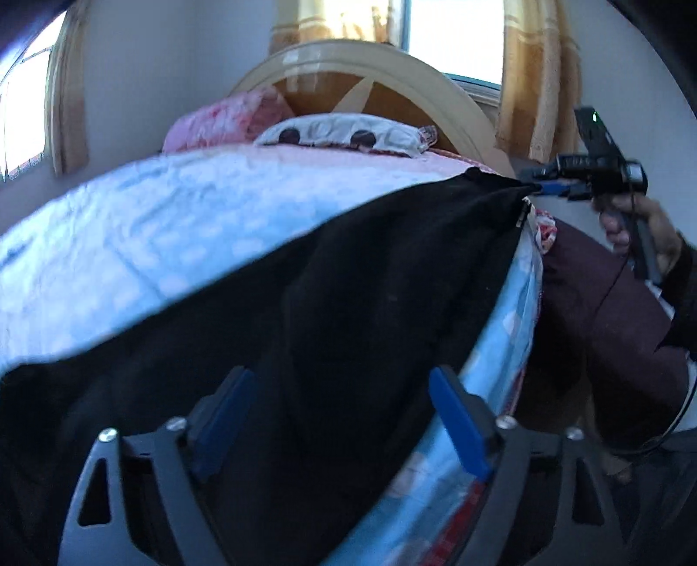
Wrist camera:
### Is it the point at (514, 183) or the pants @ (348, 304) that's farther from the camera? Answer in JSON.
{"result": "point at (514, 183)"}

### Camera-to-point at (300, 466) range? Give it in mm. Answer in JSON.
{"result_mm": 112}

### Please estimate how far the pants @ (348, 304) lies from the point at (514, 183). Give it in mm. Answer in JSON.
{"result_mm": 310}

